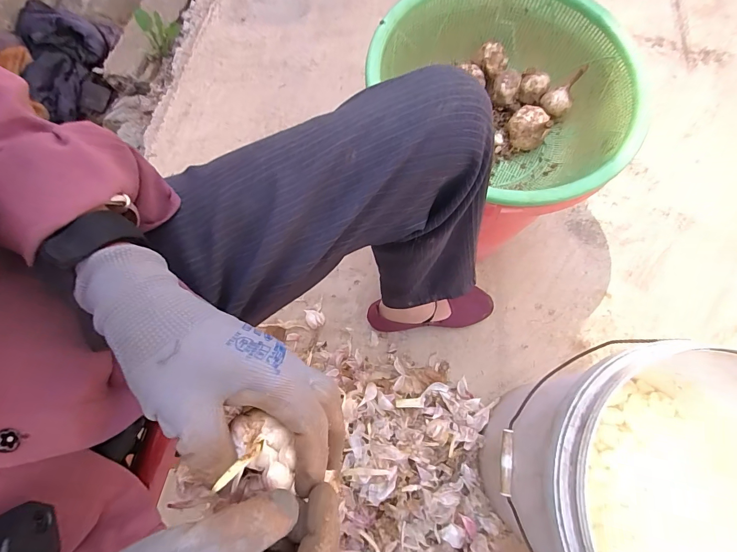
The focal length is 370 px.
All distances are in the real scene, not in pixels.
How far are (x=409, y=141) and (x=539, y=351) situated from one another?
587mm

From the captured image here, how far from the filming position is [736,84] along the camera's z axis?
97.9 centimetres

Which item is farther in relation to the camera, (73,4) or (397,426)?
(73,4)

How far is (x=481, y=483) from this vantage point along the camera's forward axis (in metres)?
0.625

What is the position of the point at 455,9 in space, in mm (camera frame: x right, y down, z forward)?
(131, -400, 562)

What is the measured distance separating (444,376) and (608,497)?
28.2 centimetres

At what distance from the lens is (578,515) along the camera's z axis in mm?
325

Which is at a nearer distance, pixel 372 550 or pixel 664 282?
pixel 372 550

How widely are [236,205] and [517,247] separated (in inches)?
25.63

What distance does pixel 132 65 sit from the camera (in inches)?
40.43

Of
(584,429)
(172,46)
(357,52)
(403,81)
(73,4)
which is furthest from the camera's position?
(73,4)

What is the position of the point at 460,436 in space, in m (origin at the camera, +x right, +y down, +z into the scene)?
(0.153, 0.268, 0.624)

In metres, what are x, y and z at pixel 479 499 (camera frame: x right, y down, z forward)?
(0.185, 0.372, 0.624)

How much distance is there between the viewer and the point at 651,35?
101.8 cm

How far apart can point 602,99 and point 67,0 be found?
5.616 ft

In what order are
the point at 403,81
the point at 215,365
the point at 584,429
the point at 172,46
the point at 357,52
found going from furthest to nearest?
the point at 172,46, the point at 357,52, the point at 584,429, the point at 403,81, the point at 215,365

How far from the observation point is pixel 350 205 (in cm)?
29.5

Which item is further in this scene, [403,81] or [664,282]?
[664,282]

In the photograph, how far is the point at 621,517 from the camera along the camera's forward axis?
0.474 meters

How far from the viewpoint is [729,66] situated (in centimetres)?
100.5

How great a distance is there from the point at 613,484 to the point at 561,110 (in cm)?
53.2

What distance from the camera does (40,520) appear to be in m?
0.199

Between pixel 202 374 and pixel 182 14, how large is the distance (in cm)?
119.4
